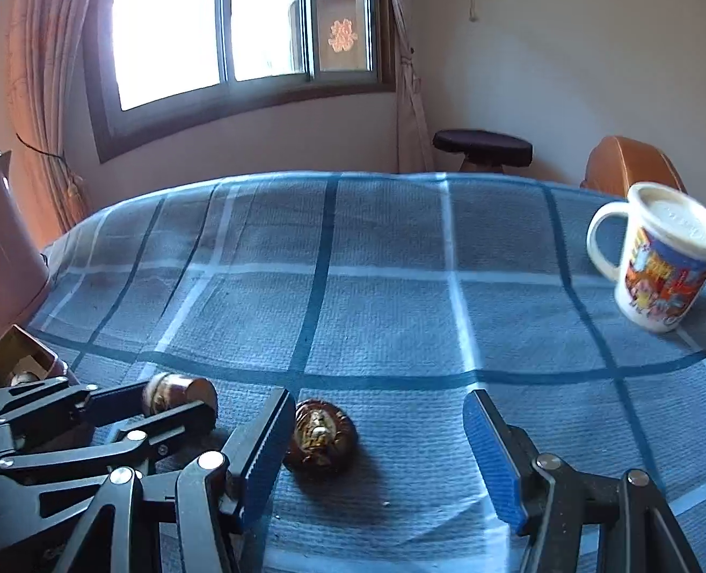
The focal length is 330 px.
- true distance the spot at pixel [400, 338] to the spot at pixel [353, 344]: 1.2 inches
- the spot at pixel [353, 344] distance from lens: 8.1 inches
- the spot at pixel [329, 84] camera range: 61.8 inches
- distance from camera to the spot at pixel [507, 490]: 2.4 inches
- the spot at pixel [174, 285] camera depth: 10.5 inches
- viewer distance to the spot at pixel [625, 386]: 5.9 inches
- depth reading for the spot at pixel [400, 338]: 8.1 inches
- distance camera to the spot at pixel [293, 148]: 59.5 inches
